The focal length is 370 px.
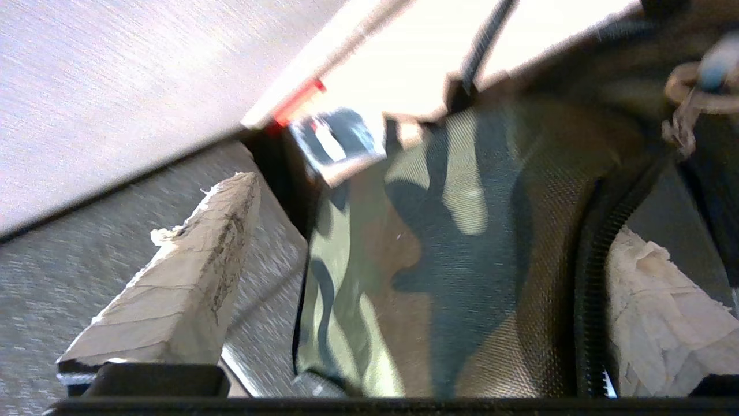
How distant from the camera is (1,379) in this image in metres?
0.440

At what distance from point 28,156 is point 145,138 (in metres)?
0.119

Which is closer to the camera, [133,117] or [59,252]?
[133,117]

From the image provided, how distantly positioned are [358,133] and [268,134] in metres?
0.223

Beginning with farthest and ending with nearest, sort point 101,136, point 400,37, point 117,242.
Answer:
1. point 117,242
2. point 400,37
3. point 101,136

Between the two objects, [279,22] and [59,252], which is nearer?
[279,22]

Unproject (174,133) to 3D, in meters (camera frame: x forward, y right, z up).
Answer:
(0.448, -0.240, 0.093)

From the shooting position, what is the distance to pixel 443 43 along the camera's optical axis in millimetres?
379

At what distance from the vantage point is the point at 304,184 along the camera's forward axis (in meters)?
0.738

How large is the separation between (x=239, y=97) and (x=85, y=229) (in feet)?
0.929

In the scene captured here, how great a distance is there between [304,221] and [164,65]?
0.467 metres

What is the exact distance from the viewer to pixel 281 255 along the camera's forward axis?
649 mm

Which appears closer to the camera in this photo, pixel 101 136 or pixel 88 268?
pixel 101 136

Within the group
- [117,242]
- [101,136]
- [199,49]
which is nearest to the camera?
[199,49]

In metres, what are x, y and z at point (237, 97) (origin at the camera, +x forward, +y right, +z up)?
(0.450, -0.163, 0.136)

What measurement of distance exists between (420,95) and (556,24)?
170 mm

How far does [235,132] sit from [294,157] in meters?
0.132

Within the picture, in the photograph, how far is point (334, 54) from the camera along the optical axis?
1.552 feet

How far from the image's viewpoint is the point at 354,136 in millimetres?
568

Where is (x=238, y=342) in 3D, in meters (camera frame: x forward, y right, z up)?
(0.620, -0.224, -0.222)

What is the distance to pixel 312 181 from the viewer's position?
0.743 meters

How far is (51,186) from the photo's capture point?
0.403 meters

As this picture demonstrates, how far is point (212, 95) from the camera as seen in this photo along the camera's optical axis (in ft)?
1.303
